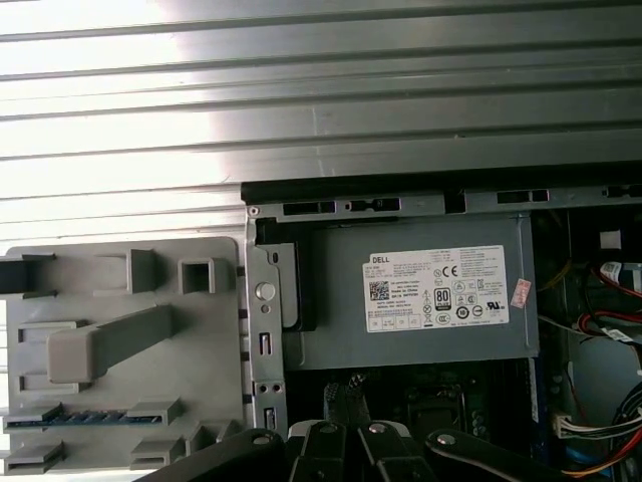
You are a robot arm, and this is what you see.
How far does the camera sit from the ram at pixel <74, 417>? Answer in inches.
13.9 inches.

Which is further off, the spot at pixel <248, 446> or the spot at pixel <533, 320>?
The spot at pixel <533, 320>.

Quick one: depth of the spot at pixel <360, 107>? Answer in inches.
14.7 inches.

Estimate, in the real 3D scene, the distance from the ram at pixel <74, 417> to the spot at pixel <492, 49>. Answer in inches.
20.2 inches.

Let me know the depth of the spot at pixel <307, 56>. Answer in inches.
14.8 inches.

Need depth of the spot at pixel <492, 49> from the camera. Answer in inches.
14.7 inches.

